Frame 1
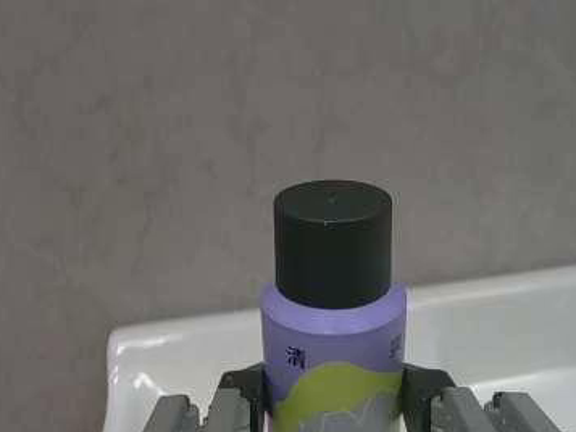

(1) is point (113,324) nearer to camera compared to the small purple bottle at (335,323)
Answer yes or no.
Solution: No.
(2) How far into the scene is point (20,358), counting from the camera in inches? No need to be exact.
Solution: 17 inches.
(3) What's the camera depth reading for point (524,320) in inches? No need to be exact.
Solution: 17 inches.
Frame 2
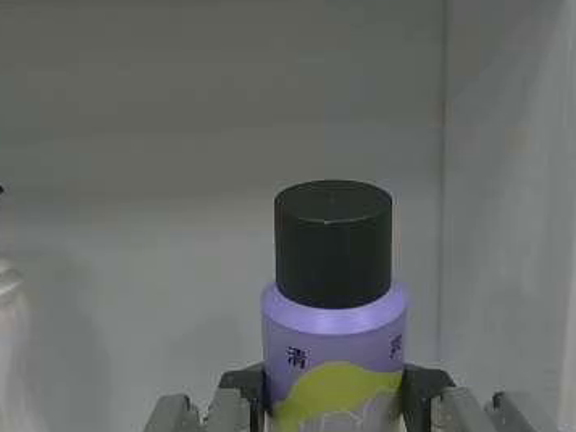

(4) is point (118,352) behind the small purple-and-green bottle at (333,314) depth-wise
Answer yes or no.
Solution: Yes.
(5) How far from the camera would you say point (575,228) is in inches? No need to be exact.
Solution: 7 inches.
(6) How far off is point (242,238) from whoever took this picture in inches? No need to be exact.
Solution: 11 inches.
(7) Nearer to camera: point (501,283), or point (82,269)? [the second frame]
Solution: Point (501,283).
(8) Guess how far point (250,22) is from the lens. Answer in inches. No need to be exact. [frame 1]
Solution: 15 inches.
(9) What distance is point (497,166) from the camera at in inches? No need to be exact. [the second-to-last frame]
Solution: 17 inches.
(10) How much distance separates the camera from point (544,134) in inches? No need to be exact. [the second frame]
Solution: 8 inches.
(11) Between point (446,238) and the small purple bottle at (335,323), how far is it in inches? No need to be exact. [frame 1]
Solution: 11 inches.
